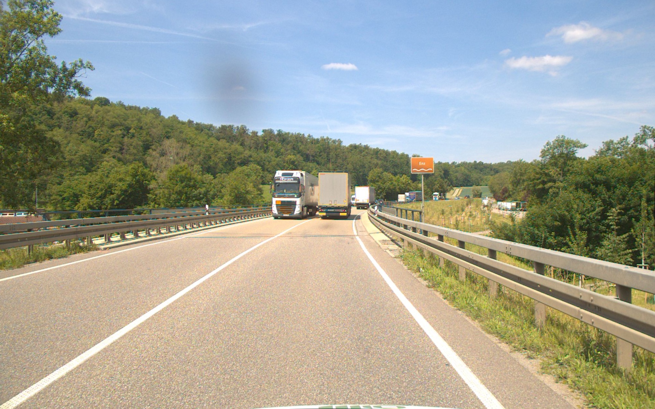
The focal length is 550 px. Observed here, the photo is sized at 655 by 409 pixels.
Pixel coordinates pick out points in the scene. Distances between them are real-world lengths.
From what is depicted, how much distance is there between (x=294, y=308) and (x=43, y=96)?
30739 millimetres

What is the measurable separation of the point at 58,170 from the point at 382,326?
1494 inches

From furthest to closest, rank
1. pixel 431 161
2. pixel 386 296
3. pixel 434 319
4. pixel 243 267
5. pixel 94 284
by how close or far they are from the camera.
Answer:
pixel 431 161 → pixel 243 267 → pixel 94 284 → pixel 386 296 → pixel 434 319

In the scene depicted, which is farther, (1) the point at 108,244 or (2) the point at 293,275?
(1) the point at 108,244

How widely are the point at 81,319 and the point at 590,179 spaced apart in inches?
1963

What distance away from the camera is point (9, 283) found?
10.0 metres

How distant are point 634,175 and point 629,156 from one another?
2437 millimetres

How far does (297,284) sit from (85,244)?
9019 millimetres

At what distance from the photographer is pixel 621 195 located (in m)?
46.7

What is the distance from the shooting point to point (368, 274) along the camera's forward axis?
1161 cm

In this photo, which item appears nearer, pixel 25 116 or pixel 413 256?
pixel 413 256

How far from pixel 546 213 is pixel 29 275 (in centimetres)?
4568

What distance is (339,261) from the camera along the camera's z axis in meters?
14.0

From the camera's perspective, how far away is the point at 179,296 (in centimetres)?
873

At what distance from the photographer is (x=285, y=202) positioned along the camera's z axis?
1836 inches

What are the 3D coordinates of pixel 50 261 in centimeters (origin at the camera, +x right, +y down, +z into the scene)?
(-687, 141, 1340)

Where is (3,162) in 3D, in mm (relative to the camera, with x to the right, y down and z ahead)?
(-22099, -2487, 36975)

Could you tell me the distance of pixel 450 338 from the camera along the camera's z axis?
20.7ft

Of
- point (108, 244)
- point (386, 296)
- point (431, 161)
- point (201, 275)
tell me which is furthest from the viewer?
point (431, 161)

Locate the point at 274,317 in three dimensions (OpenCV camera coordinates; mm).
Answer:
(-767, 1462, 7266)

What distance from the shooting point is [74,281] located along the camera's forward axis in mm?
10268

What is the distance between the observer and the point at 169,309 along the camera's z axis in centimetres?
766

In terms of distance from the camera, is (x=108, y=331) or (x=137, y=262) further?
(x=137, y=262)
